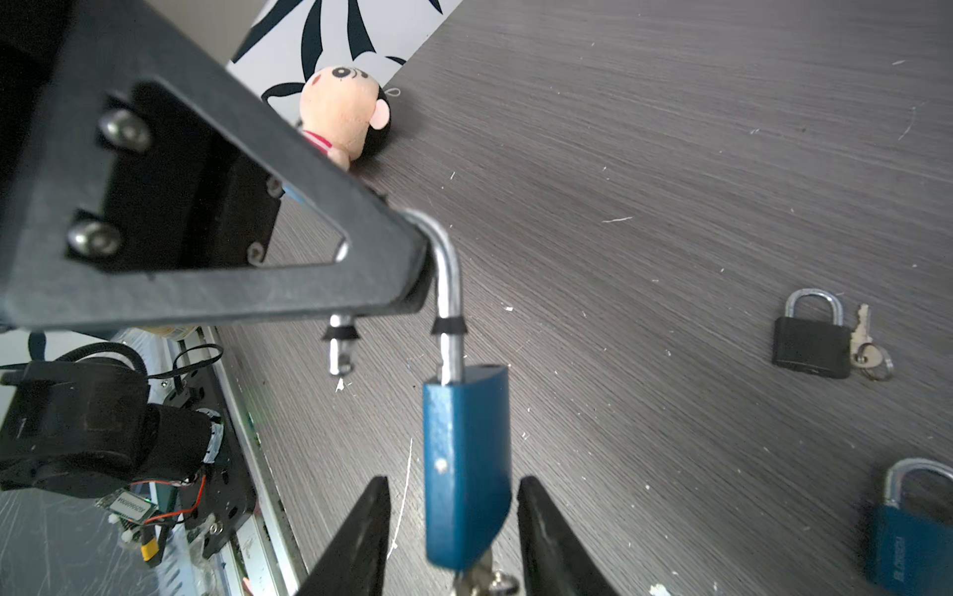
Q1. Would a depth camera at this viewpoint give the blue padlock seen at 467,465 a greater depth reading than the black lock seen at 809,345?
A1. no

Q2. For an observer way out past the black lock seen at 809,345 and the blue padlock seen at 467,465, facing the camera, which would be the foreground object, the blue padlock seen at 467,465 or the black lock seen at 809,345?
A2. the black lock

Q3. With the photo rotated by one half turn, is the black lock seen at 809,345 to the right or left of the blue padlock seen at 467,465?
A3. left

Q4. If the photo were rotated 180 degrees, would the blue padlock seen at 467,465 be to the right or left of the black lock seen at 809,345?
A4. right

